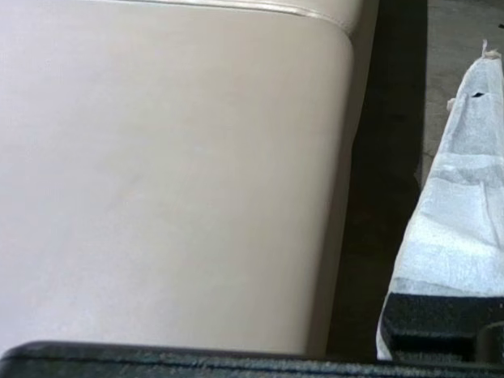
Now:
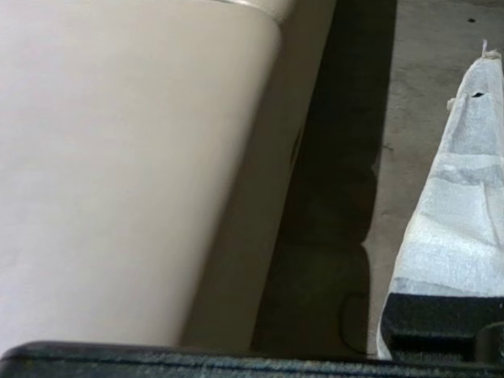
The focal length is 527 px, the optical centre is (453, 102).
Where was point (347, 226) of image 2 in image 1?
[392, 234]
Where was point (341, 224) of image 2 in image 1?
[387, 231]
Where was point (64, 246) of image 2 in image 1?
[184, 264]
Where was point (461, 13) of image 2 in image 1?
[491, 19]
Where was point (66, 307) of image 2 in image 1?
[196, 326]
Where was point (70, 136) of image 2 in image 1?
[171, 153]
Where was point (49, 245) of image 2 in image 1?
[169, 263]
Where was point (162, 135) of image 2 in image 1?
[259, 151]
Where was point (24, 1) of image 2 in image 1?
[106, 15]
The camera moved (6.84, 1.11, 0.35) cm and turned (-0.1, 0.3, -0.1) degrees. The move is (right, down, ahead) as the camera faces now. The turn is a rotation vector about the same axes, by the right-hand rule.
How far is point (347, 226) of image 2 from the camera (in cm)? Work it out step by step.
Same point in image 1: (392, 234)
Lens distortion: small
Without the rotation = (392, 234) rotated by (0.1, -0.3, 0.1) degrees = (389, 233)
Parallax in x = 389 - 347 = 42 px
Pixels from centre = 389 - 453 = -64 px
Depth = (focal length · move right - pixels from centre · move ahead) / parallax = (527 · 6.84 - (-64) · 0.35) / 42 = (3604.68 - (-22.4)) / 42 = 3627.08 / 42 = 86.4 cm
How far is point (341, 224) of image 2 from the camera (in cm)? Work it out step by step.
Same point in image 1: (387, 231)
Lens distortion: small
Without the rotation = (387, 231) rotated by (0.1, -0.3, 0.1) degrees = (384, 230)
Parallax in x = 384 - 341 = 43 px
Pixels from centre = 384 - 453 = -69 px
Depth = (focal length · move right - pixels from centre · move ahead) / parallax = (527 · 6.84 - (-69) · 0.35) / 43 = (3604.68 - (-24.15)) / 43 = 3628.83 / 43 = 84.4 cm
